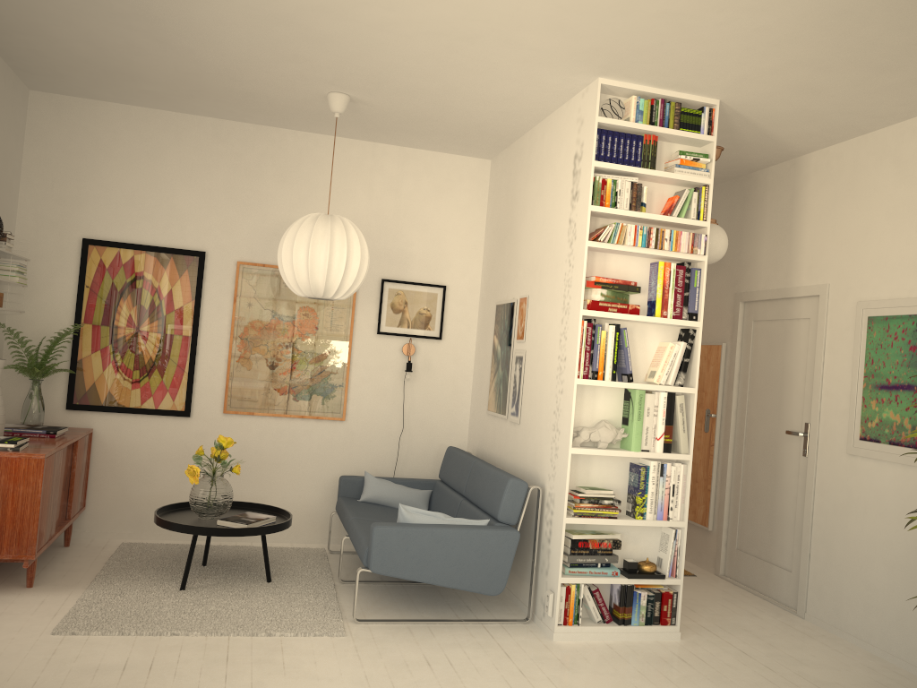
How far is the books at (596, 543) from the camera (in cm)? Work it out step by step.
Opposite edges: (564, 544), (621, 546)
Actual span: about 30.0 cm
Apparent span = sqrt((621 - 564)^2 + (546 - 544)^2) = 57 px
Focal length: about 790 px
Distance = focal length * actual span / apparent span = 790 * 30.0 / 57 = 415.8 cm
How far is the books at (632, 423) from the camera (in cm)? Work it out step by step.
Opposite edges: (635, 389), (630, 450)
Actual span: about 33.2 cm
Apparent span = sqrt((635 - 630)^2 + (450 - 389)^2) = 61 px
Distance = focal length * actual span / apparent span = 790 * 33.2 / 61 = 430.0 cm
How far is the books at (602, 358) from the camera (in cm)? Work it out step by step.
Opposite edges: (604, 331), (600, 380)
Actual span: about 26.4 cm
Apparent span = sqrt((604 - 600)^2 + (380 - 331)^2) = 49 px
Distance = focal length * actual span / apparent span = 790 * 26.4 / 49 = 425.6 cm
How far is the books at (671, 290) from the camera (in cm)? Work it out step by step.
Opposite edges: (674, 262), (669, 318)
Actual span: about 30.8 cm
Apparent span = sqrt((674 - 669)^2 + (318 - 262)^2) = 56 px
Distance = focal length * actual span / apparent span = 790 * 30.8 / 56 = 434.5 cm
